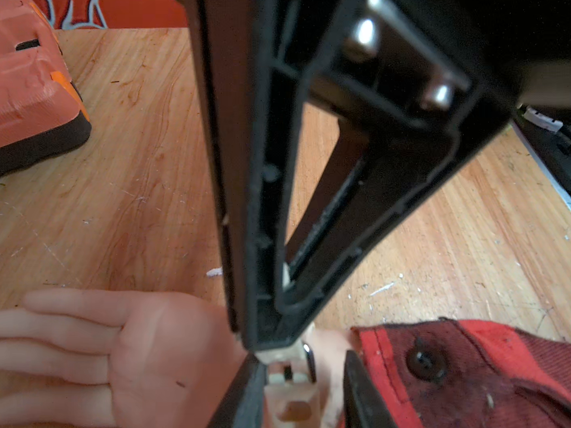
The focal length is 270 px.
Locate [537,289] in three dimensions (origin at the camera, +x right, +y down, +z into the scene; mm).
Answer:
(183, 52, 186)

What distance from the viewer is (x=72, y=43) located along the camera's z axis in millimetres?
408

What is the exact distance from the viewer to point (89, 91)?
13.36 inches

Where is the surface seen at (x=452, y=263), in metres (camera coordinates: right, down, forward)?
(0.128, 0.035, 0.200)

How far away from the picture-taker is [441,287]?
0.191 metres

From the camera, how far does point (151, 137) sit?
29.1 cm

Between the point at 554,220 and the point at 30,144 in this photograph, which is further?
the point at 30,144

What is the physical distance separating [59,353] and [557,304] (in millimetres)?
316

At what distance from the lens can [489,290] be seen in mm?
188

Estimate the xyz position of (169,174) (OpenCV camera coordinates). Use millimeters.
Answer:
(-108, -35, 262)

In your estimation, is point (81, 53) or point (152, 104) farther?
point (81, 53)

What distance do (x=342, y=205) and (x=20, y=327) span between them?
0.194 m

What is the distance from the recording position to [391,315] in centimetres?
18.3

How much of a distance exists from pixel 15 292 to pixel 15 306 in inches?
0.41

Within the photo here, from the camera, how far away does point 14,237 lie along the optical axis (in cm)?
23.2

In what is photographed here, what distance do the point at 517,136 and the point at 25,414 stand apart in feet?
1.459

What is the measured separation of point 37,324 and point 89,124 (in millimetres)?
200

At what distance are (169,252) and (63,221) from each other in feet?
0.325

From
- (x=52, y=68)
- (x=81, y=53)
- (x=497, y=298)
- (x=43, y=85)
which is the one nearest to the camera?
(x=497, y=298)

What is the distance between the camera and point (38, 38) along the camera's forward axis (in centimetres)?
34.0

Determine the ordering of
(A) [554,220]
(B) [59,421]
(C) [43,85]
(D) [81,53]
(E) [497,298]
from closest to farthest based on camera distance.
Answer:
(B) [59,421]
(E) [497,298]
(A) [554,220]
(C) [43,85]
(D) [81,53]

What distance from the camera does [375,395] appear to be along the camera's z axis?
0.233ft

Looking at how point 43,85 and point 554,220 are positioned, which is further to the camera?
point 43,85
